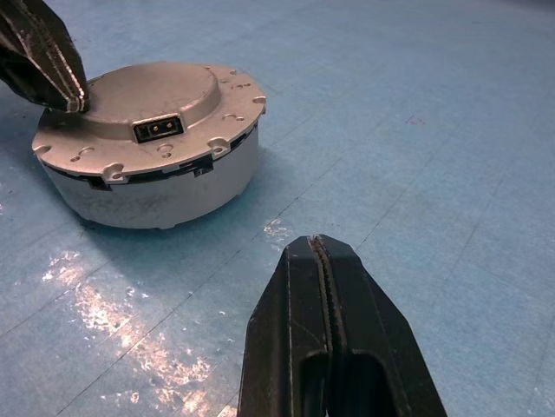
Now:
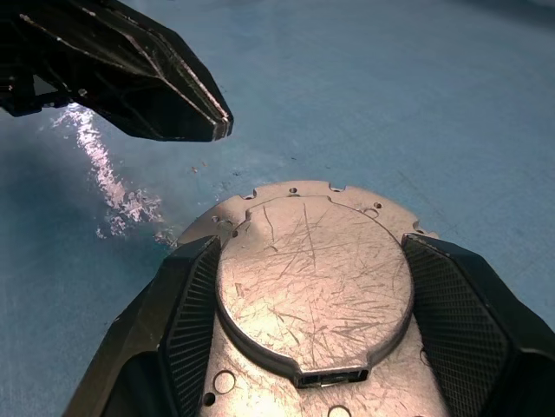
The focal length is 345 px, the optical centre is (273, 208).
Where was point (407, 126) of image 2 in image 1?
[245, 40]
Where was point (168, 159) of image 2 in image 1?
hidden
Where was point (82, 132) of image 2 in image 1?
out of view
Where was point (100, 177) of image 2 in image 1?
out of view
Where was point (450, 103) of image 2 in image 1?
[279, 22]
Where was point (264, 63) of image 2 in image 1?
[119, 13]
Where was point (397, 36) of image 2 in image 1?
out of view
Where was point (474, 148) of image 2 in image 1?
[296, 46]
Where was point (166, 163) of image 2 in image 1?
hidden
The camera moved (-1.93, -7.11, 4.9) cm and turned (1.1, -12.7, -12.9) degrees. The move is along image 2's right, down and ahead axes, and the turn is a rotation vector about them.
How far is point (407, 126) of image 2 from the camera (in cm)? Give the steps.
Same point in image 1: (245, 40)
Lens distortion: small
Corrected for the turn = (245, 40) rotated by (-1.1, 12.7, 12.9) degrees = (359, 52)
Disparity in y = 52 - 126 = -74 px
Pixels from centre = 52 - 208 = -156 px
Depth = (focal length * move down - pixels from centre * move ahead) / disparity = (345 * (-7.11) - (-156) * 4.9) / (-74) = (-2452.95 - (-764.4)) / (-74) = -1688.55 / (-74) = 22.8 cm
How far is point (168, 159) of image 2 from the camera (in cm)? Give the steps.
Same point in image 1: hidden, so can't triangulate
Depth ~ 19.9 cm
